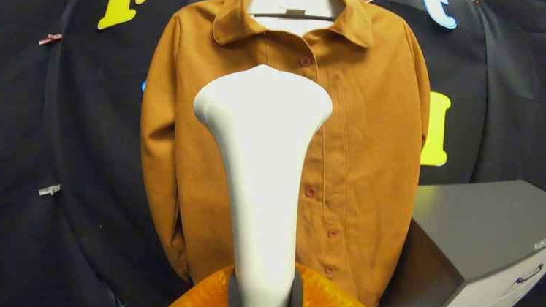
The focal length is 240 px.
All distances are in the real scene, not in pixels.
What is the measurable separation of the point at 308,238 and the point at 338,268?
8.4 cm

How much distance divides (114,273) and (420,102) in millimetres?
1300

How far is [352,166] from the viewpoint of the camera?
0.305 meters

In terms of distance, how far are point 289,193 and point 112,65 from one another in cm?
82.2

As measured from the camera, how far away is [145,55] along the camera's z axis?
2.033ft

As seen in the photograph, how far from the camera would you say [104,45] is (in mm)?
597

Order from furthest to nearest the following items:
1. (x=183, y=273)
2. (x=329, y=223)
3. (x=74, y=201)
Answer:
1. (x=74, y=201)
2. (x=183, y=273)
3. (x=329, y=223)

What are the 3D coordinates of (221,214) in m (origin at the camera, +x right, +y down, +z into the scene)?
(-0.069, 0.094, 0.309)

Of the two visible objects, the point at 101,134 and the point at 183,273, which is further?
the point at 101,134

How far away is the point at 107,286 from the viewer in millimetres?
808

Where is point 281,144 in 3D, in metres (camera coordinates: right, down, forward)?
(0.004, -0.005, 0.120)

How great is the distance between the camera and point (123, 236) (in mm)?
750

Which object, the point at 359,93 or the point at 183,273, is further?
the point at 183,273

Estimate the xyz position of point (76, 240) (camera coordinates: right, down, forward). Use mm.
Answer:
(-859, 419, 709)

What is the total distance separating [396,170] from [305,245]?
17.6cm

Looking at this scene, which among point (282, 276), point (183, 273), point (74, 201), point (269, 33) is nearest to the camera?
point (282, 276)

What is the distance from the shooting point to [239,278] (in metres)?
0.109

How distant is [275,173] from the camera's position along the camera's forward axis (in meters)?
0.117

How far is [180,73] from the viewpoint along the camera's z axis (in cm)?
28.7

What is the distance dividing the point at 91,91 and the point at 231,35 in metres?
0.678

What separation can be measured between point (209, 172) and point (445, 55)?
3.131 ft

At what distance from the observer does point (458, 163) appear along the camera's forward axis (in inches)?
30.50

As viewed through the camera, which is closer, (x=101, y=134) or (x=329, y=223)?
(x=329, y=223)
